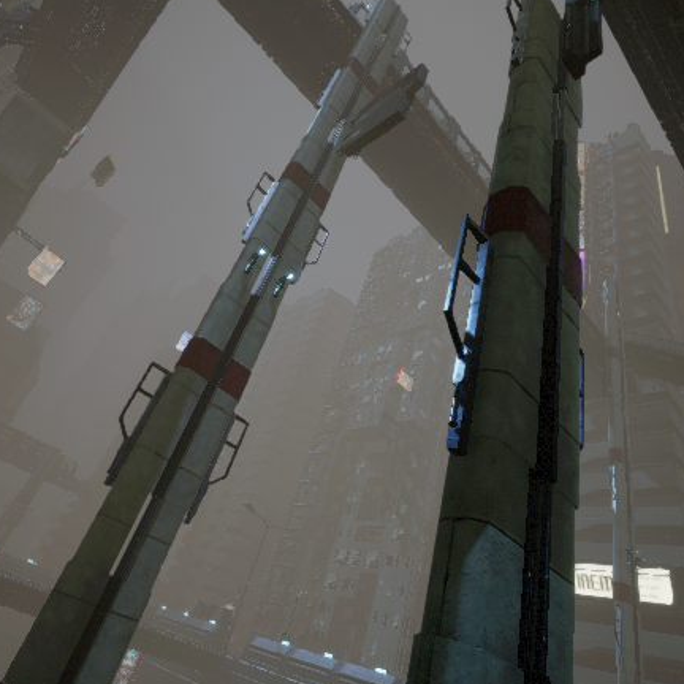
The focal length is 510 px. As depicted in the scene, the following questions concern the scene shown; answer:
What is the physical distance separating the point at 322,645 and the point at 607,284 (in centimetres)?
4973

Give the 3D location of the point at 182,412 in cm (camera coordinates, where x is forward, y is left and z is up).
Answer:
(1444, 452, -196)

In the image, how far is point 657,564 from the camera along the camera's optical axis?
1533 inches

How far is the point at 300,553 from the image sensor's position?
68000 mm

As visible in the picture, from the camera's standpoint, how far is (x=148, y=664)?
185 ft

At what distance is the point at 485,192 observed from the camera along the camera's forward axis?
35129 millimetres

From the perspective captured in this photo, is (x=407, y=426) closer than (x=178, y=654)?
No

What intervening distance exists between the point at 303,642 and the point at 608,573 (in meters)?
37.8

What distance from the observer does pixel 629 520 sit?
34.9 m

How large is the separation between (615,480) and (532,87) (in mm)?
33092

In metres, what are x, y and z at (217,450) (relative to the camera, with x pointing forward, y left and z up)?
(15.28, 3.72, -3.19)

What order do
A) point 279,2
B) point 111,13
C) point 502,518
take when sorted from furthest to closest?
1. point 111,13
2. point 279,2
3. point 502,518

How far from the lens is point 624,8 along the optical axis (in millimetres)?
14294

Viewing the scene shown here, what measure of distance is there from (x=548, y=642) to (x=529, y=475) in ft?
5.57

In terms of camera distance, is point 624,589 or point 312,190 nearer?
point 312,190

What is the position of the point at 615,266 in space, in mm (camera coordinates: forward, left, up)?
(54697, -29404, 8261)

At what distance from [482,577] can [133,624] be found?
10.7 m

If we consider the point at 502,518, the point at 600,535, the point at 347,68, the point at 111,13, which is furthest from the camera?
the point at 600,535

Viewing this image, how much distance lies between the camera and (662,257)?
59.0 metres

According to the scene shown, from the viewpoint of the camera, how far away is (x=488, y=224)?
805 centimetres

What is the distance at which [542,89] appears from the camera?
33.8 ft

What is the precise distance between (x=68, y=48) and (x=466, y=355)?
38.8 metres

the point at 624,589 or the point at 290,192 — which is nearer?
the point at 290,192
